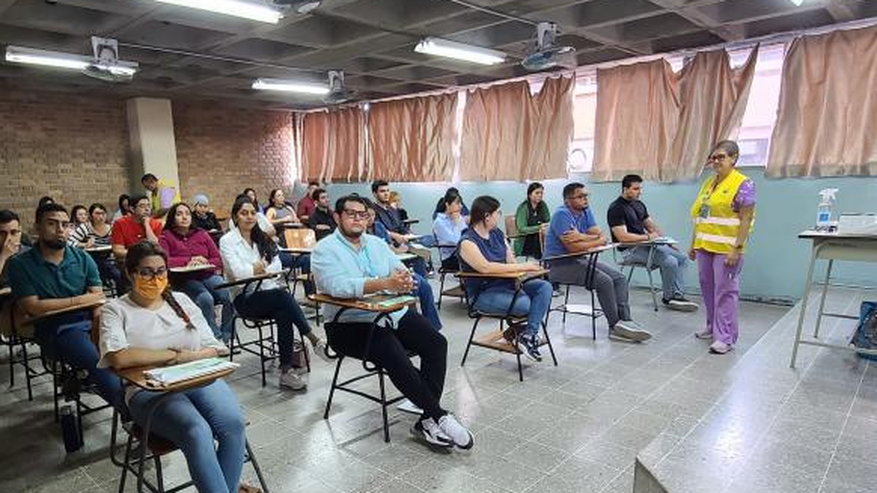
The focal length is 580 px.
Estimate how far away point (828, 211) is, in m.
3.748
